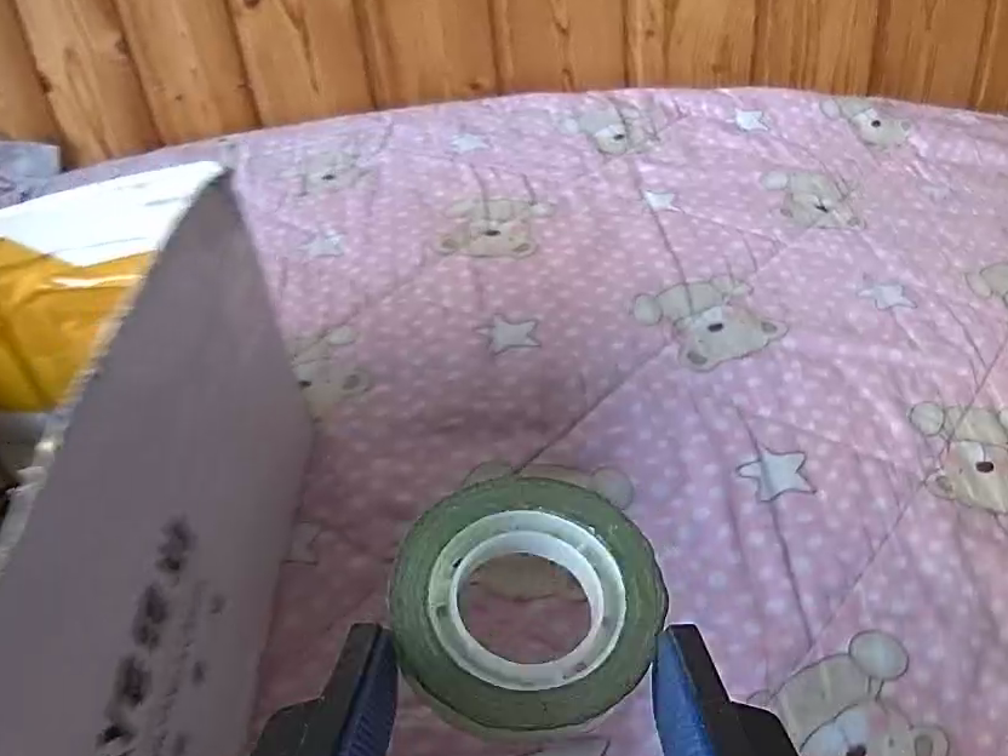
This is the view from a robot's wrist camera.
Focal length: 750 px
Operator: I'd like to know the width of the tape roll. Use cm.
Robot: about 4.7 cm
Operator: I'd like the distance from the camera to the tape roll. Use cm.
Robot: about 13.2 cm
